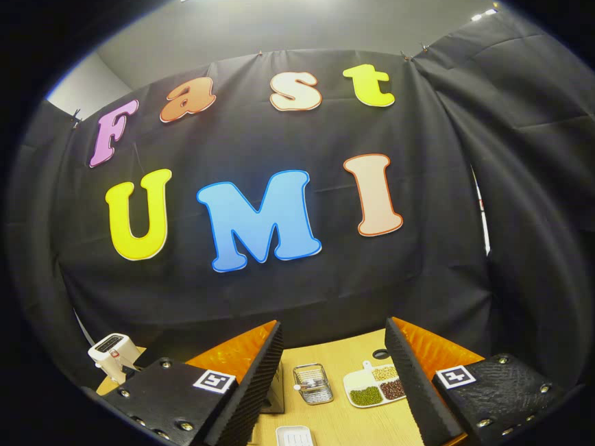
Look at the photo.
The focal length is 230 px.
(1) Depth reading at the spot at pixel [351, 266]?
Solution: Approximately 67.2 cm
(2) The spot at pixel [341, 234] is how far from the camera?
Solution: Approximately 67.8 cm
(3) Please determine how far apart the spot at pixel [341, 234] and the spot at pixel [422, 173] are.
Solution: Approximately 38.6 cm
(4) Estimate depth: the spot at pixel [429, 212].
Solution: Approximately 66.4 cm
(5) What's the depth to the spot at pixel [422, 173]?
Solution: Approximately 66.8 cm
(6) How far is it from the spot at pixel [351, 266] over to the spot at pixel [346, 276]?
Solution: Approximately 4.2 cm
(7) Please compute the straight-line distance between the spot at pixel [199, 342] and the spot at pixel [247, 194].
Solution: Approximately 61.1 cm
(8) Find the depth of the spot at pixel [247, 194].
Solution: Approximately 66.1 cm
